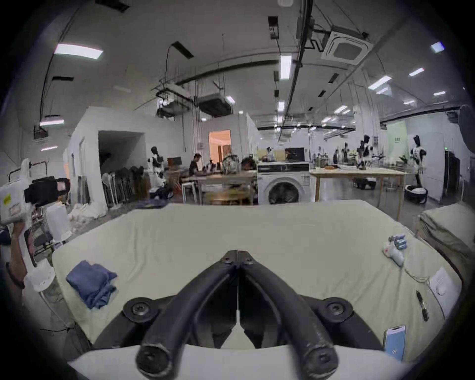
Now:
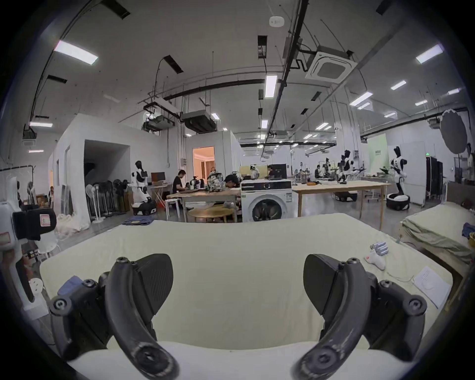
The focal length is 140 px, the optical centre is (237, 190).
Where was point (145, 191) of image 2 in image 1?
[161, 176]
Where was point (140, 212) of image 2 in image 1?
[157, 197]
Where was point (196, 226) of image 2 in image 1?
[209, 208]
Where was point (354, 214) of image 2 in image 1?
[372, 202]
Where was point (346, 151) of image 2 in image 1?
[366, 137]
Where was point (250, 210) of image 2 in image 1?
[266, 193]
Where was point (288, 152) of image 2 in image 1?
[306, 136]
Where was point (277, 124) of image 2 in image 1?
[294, 107]
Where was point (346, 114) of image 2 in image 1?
[365, 98]
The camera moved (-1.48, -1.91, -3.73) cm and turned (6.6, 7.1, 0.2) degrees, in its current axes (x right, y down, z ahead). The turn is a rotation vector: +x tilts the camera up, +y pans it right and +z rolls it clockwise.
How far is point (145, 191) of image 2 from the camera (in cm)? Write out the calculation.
Same point in image 1: (161, 176)
Lens distortion: too large to triangulate
Depth ≈ 347.9 cm
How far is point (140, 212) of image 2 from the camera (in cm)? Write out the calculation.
Same point in image 1: (157, 197)
Lens distortion: too large to triangulate
Depth ≈ 327.6 cm
